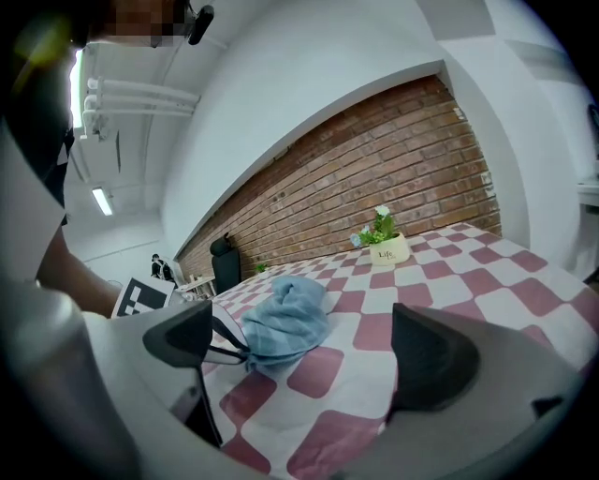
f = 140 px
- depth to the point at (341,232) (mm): 736
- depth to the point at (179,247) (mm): 2255
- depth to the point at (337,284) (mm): 410
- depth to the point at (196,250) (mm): 2061
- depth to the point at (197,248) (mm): 2003
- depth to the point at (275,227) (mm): 974
